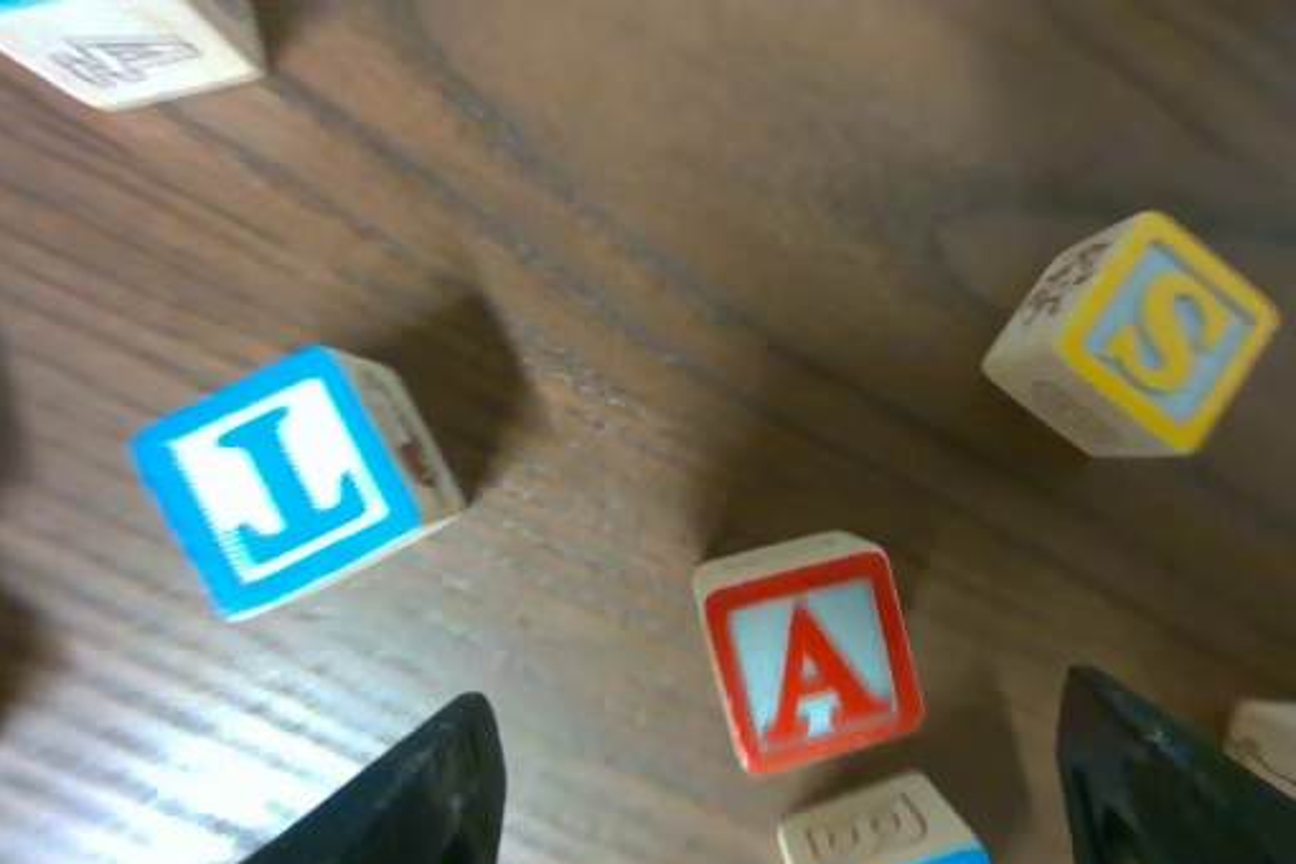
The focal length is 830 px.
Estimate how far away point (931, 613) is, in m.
0.159
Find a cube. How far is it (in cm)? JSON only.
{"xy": [296, 473], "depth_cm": 11.6}
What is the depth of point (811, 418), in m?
0.157
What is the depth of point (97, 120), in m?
0.142
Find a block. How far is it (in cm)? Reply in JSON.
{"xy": [1127, 351], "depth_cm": 13.3}
